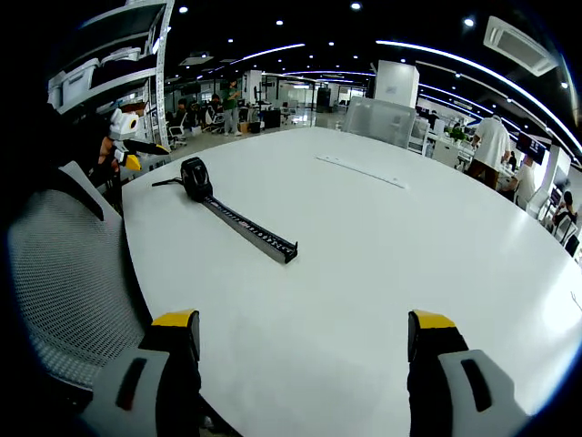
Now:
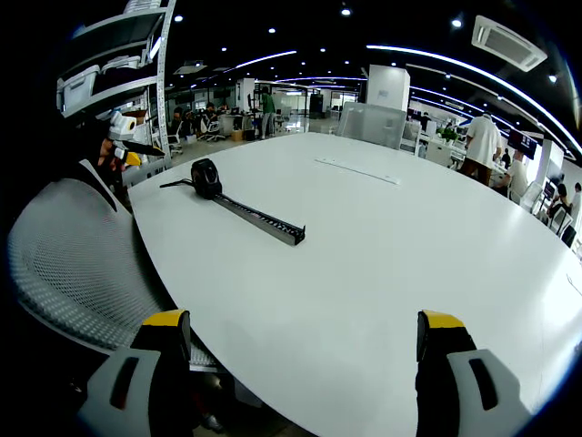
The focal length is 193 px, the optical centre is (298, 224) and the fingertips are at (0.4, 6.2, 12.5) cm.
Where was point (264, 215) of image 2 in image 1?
[253, 225]
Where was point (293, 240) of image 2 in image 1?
[283, 257]
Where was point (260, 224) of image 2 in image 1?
[249, 235]
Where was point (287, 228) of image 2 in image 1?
[278, 242]
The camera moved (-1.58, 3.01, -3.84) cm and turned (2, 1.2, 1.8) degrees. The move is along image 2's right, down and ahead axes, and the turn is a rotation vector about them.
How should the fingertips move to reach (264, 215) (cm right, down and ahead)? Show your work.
Match in image 1: (253, 225)
Lens distortion: small
With the camera's turn undone = (253, 225) rotated by (-2, -1.2, -1.8) degrees = (249, 233)
Shift in y = 233 - 215 = 18 px
Pixels from centre = 233 - 224 = 9 px
Depth = (focal length × move down - pixels from centre × move ahead) / shift = (193 × 3.01 - 9 × (-3.84)) / 18 = (580.93 - (-34.56)) / 18 = 615.49 / 18 = 34.2 cm
Right of the camera ≈ -6.2 cm
Down from the camera ≈ -1.6 cm
From the fingertips = (right, down, depth) - fingertips = (-6.2, -1.6, 34.2) - (0.4, 6.2, 12.5) = (-6.6, -7.8, 21.7) cm
Between the fingers? no
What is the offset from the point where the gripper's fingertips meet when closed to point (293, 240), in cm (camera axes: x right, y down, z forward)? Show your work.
Match in image 1: (283, 257)
Lens distortion: small
With the camera's turn undone = (283, 257) rotated by (-2, -1.2, -1.8) degrees = (280, 265)
Shift in y = 265 - 240 = 25 px
Pixels from centre = 265 - 224 = 41 px
Depth = (focal length × move down - pixels from centre × move ahead) / shift = (193 × 3.01 - 41 × (-3.84)) / 25 = (580.93 - (-157.44)) / 25 = 738.37 / 25 = 29.5 cm
Right of the camera = (x - centre x) × depth / focal length = (293 - 298) × 29.5 / 193 = -0.8 cm
Down from the camera = (y - centre y) × depth / focal length = (240 - 224) × 29.5 / 193 = 2.4 cm
From the fingertips = (right, down, depth) - fingertips = (-0.8, 2.4, 29.5) - (0.4, 6.2, 12.5) = (-1.2, -3.8, 17.0) cm
Between the fingers? no
